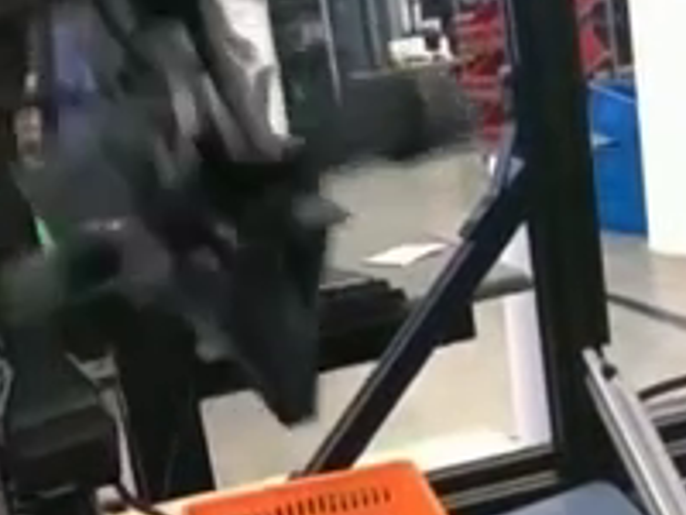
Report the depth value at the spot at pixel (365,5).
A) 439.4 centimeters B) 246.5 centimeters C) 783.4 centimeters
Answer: A)
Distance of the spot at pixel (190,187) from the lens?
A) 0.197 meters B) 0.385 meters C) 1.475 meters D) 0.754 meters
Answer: B)
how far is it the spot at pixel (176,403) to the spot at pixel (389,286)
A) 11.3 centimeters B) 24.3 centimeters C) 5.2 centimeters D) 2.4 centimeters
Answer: B)
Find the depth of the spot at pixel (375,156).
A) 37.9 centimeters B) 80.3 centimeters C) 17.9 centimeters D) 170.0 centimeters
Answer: A)
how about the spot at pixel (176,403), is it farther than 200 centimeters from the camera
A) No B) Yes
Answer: A)
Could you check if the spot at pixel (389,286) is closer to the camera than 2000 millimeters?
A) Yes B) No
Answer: A)
